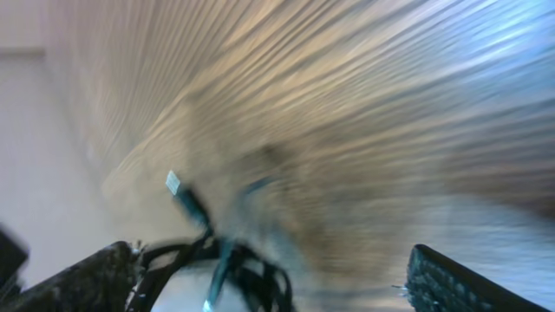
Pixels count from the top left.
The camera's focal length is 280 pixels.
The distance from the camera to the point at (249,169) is 8.0 inches.
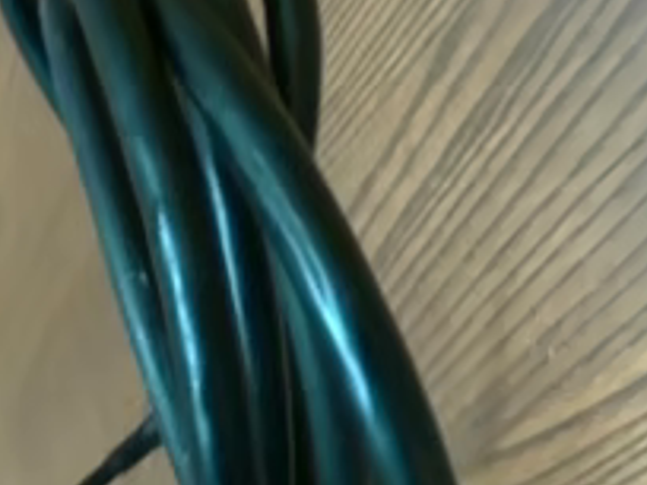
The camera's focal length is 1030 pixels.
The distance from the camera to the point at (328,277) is 2.8 inches.
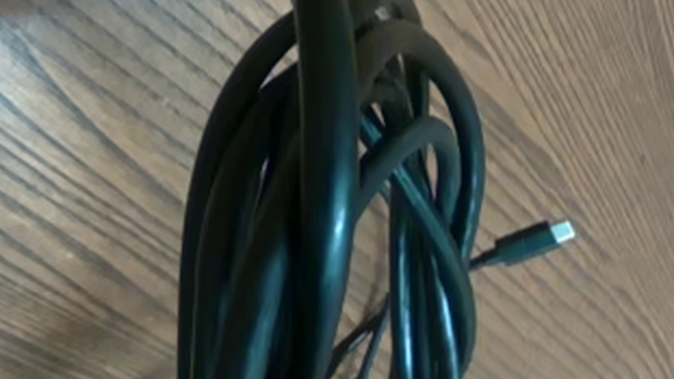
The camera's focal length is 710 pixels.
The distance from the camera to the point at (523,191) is 14.1 inches.
